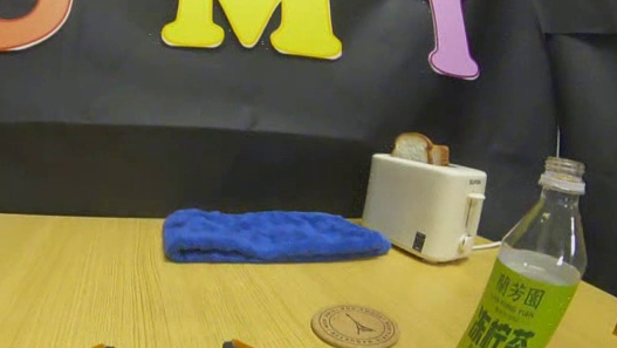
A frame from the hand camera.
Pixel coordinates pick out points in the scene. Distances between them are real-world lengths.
The distance separating the spot at pixel (406, 220) and the spot at pixel (46, 264) is roughly 517 mm.
The distance from the spot at pixel (214, 332) to the spot at pixel (77, 275) is 180 mm.
From the viewpoint of this photo, the spot at pixel (108, 204) is 550 mm away.
Straight-line distance, the spot at pixel (108, 204) to the spot at pixel (24, 143): 188 mm.
The depth of the spot at pixel (432, 137) is 771 mm.
